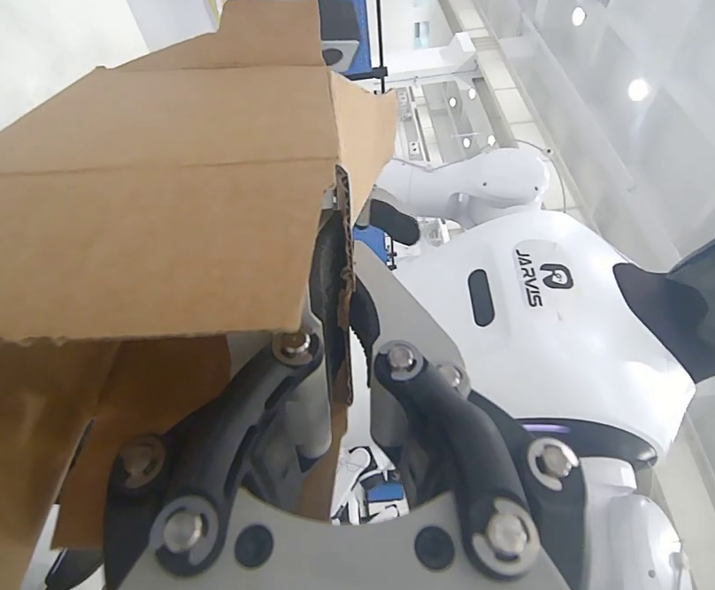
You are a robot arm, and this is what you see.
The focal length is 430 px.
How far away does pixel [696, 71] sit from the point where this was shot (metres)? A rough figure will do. Roughly 3.60 meters.
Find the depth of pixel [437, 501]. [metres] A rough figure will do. Roughly 0.07 meters.
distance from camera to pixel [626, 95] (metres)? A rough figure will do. Roughly 4.38 meters.
